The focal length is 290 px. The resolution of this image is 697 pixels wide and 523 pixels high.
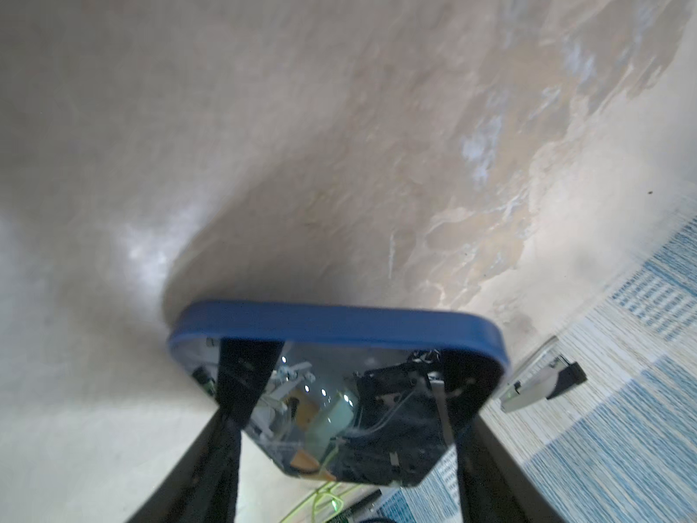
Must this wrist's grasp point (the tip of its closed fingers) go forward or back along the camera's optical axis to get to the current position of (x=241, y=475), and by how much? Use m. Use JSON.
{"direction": "forward", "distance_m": 0.032}

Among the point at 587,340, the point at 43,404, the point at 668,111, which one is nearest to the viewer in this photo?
the point at 43,404

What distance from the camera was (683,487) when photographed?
0.378m

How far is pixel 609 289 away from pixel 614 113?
0.423 meters

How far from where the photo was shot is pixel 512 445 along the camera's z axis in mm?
539

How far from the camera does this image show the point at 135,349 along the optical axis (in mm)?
62

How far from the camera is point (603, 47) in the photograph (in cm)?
7.1

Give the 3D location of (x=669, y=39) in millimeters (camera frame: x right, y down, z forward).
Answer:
(98, -63, 82)

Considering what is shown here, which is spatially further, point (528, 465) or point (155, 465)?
point (528, 465)

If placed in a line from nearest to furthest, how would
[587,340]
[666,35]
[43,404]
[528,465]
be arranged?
[43,404]
[666,35]
[587,340]
[528,465]

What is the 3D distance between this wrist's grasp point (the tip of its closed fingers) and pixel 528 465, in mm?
602

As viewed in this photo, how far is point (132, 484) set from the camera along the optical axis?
9.7 cm

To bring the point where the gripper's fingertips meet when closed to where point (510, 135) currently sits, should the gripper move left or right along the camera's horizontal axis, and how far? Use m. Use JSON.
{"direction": "right", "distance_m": 0.039}

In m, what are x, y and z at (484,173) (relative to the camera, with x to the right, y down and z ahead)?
(0.038, -0.023, 0.079)

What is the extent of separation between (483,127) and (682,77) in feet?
0.331

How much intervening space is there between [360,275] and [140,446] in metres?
0.076

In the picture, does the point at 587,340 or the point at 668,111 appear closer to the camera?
the point at 668,111

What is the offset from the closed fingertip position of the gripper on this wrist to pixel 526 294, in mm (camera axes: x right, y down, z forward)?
(109, -29, 84)

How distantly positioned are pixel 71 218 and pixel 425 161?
0.207ft

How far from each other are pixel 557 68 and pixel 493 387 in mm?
73

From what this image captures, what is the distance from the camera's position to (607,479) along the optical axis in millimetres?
434

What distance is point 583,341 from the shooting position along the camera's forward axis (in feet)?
1.554

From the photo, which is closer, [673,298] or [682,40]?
[682,40]

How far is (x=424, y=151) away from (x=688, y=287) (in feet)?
1.866

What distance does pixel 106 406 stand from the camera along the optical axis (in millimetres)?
69

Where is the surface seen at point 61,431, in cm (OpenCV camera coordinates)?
(-6.2, 3.4, 6.7)

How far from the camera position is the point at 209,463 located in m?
0.068
